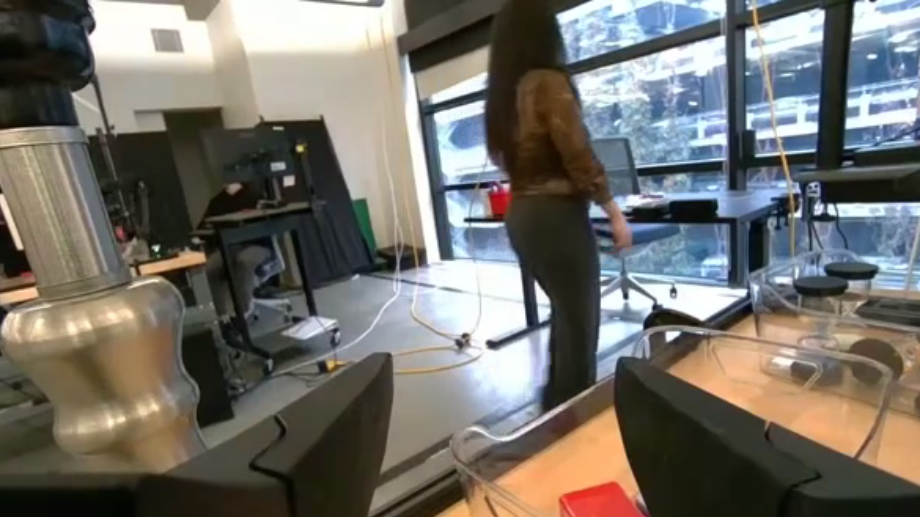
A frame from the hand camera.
the red block @ column 601, row 513 left/right from fingers = right by 3.5 in
fingers-to-red block @ column 601, row 513 vertical offset, tool frame = down by 8.2 in
forward gripper travel left to the red block @ column 601, row 513 = 7.0 in
